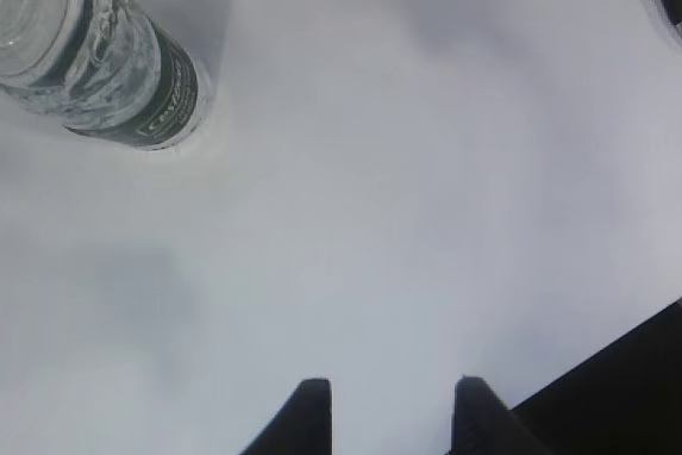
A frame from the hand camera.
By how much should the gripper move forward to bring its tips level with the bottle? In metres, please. 0.123
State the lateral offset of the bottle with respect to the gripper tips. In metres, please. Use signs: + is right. -0.108
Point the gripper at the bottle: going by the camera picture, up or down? up
